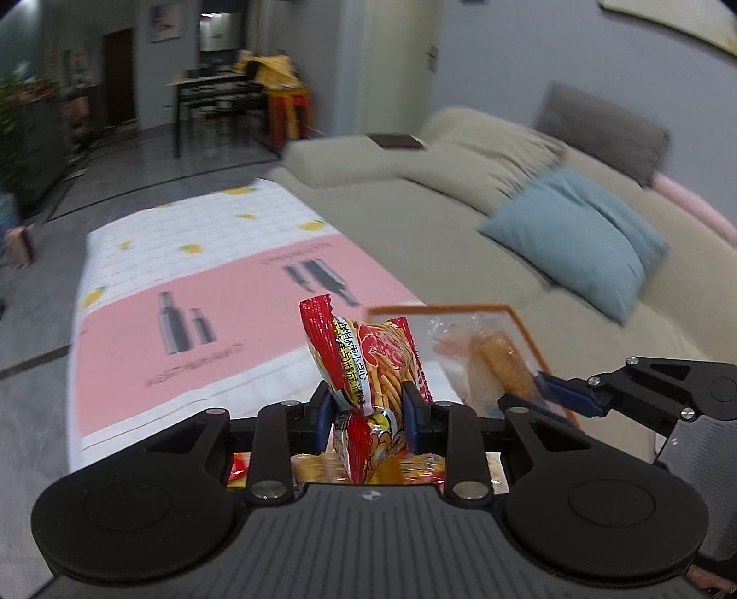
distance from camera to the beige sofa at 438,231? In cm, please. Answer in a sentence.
The distance from the camera to the beige sofa at 438,231 is 83.6 centimeters.
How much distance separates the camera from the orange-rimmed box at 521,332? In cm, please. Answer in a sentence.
From the viewpoint of this photo, the orange-rimmed box at 521,332 is 44.5 centimeters away.
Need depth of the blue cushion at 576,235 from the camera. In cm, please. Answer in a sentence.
Measured from the camera, the blue cushion at 576,235 is 67.7 centimeters away.
